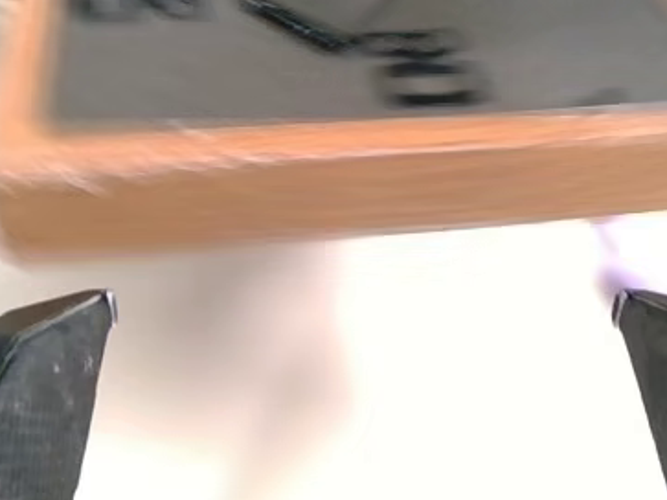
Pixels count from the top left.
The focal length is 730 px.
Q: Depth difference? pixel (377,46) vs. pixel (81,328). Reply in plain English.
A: The gap is 2 inches.
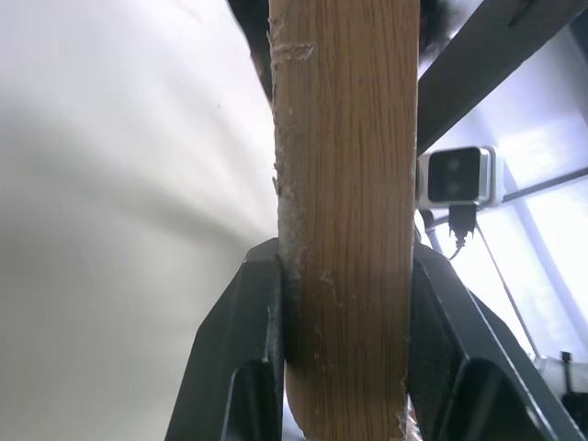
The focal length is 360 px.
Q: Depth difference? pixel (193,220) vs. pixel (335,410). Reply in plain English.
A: The gap is 6 inches.
